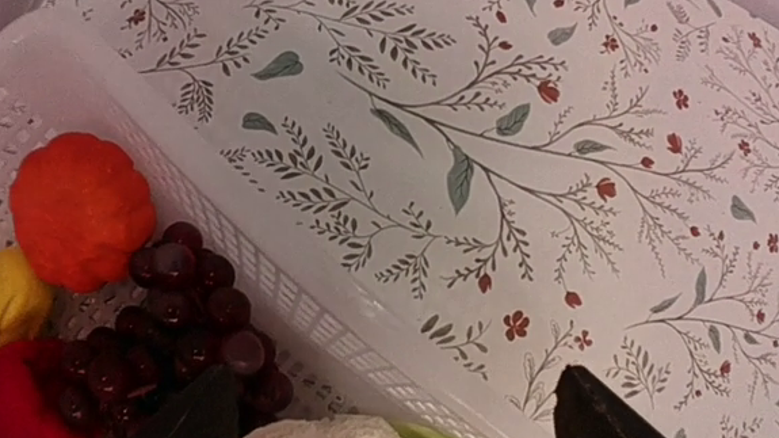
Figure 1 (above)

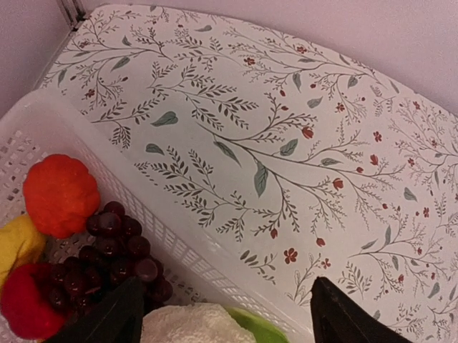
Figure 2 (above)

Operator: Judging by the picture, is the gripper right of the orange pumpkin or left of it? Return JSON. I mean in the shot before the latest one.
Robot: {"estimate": "right"}
